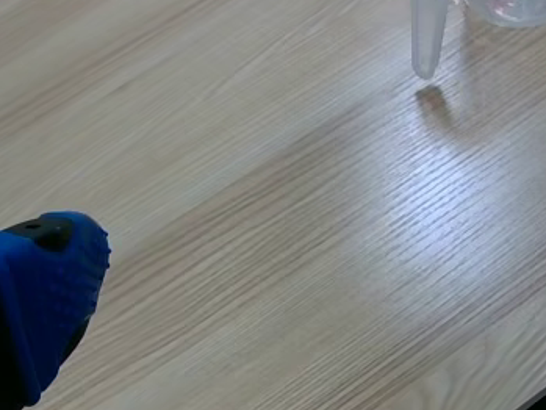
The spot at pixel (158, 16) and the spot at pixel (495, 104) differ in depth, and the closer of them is the spot at pixel (495, 104).
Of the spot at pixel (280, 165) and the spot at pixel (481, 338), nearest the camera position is the spot at pixel (481, 338).
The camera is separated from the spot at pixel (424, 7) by 13.8 inches.
